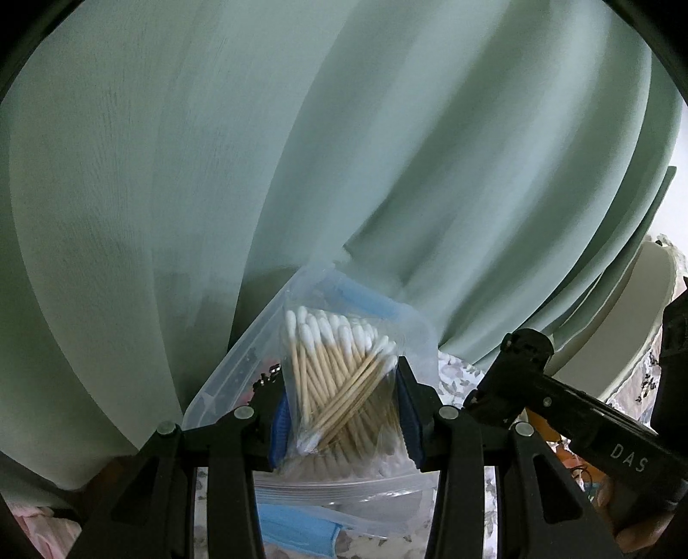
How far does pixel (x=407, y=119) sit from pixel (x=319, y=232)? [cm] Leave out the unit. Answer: 21.8
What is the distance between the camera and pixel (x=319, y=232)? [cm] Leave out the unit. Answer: 39.7
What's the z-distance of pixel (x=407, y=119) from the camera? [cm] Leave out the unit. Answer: 30.5
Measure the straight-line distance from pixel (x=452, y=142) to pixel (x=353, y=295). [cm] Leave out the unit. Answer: 26.7
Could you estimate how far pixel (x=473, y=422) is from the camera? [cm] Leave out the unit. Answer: 6.8
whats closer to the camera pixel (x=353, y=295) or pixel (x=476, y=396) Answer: pixel (x=476, y=396)
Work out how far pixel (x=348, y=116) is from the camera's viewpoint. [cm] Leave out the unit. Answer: 27.4
